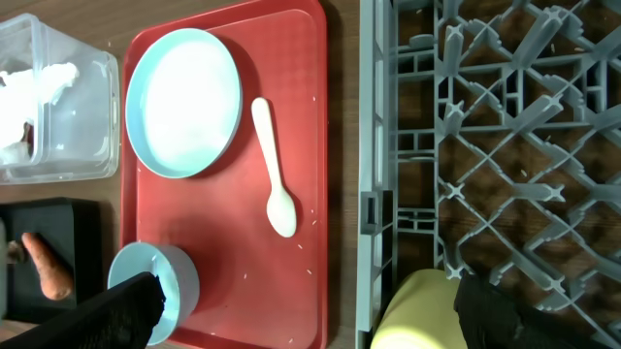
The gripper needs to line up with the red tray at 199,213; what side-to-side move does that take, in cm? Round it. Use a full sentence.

Taken left-right from the claw, the red tray at 199,213 is located 14 centimetres to the left.

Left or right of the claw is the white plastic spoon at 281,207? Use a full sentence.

From the hand's current position, the white plastic spoon at 281,207 is to the left.

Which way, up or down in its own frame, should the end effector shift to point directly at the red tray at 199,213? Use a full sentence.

In the gripper frame, the vertical direction toward the red tray at 199,213 is down.

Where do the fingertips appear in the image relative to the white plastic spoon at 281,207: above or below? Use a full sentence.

In the image, the fingertips are below the white plastic spoon at 281,207.

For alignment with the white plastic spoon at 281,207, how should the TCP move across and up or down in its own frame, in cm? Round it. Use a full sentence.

The sideways and vertical offset from the gripper's axis to the white plastic spoon at 281,207 is 3 centimetres to the left and 10 centimetres down.

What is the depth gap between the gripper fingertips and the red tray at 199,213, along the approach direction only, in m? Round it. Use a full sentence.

Only counting the approach direction, the red tray at 199,213 is forward of the fingertip plane by 0.26 metres.

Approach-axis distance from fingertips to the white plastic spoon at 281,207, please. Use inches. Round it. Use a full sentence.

The fingertips would draw even with the white plastic spoon at 281,207 after a forward move of 9 inches.

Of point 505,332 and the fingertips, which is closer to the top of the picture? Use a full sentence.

The fingertips are nearer the top of the picture than point 505,332.

